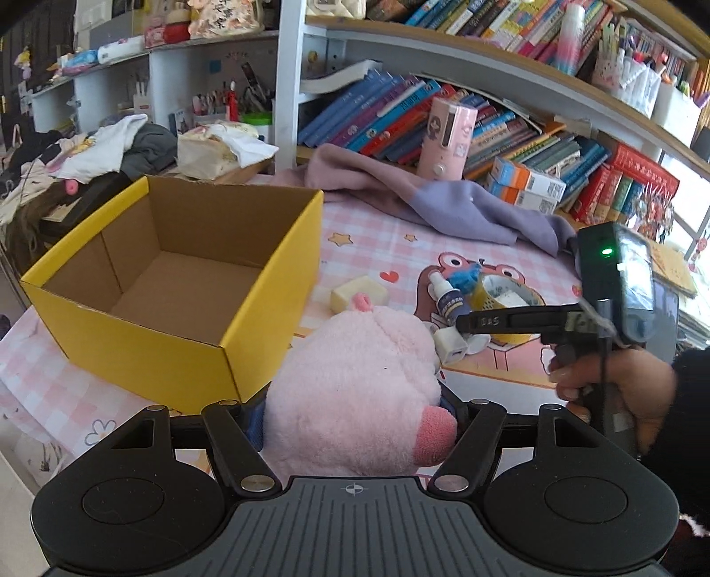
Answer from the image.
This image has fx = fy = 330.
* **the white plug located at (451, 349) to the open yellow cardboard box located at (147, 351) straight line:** 267 mm
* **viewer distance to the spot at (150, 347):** 184 mm
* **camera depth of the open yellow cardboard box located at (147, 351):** 188 mm
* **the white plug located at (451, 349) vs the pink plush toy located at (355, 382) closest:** the pink plush toy
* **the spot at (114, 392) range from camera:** 253 mm
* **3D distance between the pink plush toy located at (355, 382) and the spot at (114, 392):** 286 mm
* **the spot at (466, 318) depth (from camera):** 256 mm
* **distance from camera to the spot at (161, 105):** 645 mm
